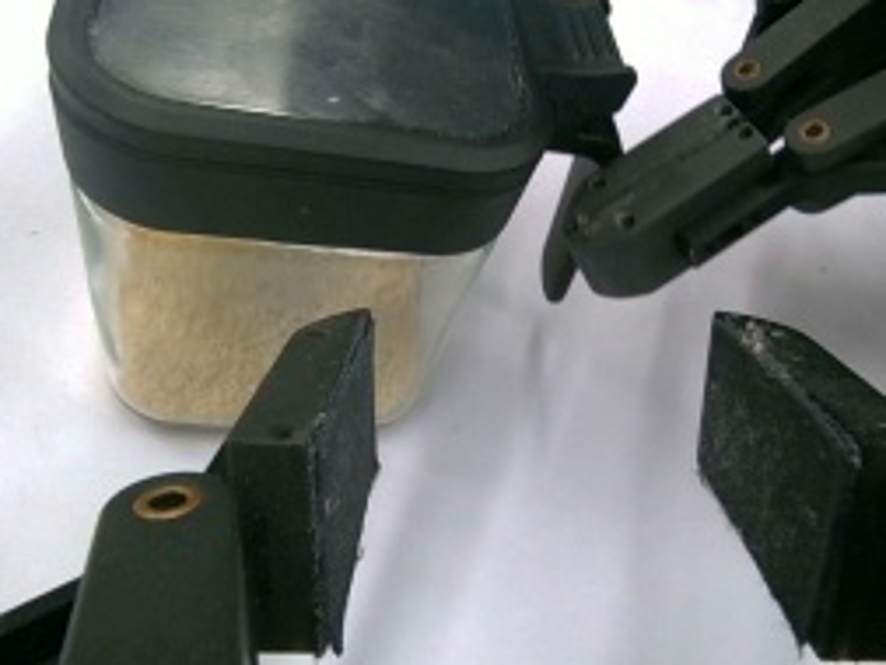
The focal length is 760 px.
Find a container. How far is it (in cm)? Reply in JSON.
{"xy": [309, 120], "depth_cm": 11.1}
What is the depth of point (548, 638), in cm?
16.3
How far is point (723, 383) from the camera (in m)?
0.099
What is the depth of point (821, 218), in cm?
27.1
